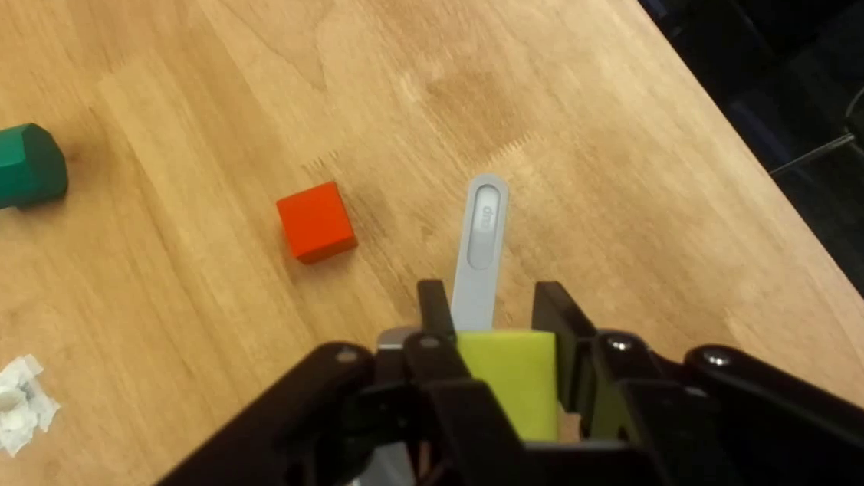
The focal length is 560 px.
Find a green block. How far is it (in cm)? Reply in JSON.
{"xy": [11, 172], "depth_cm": 29.0}
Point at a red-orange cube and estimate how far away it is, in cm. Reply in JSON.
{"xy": [318, 229], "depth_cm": 28.8}
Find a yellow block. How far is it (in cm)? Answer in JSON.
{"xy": [509, 356], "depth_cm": 14.6}
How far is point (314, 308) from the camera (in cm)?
31.1
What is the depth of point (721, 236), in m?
0.312
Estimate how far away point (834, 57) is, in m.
1.089
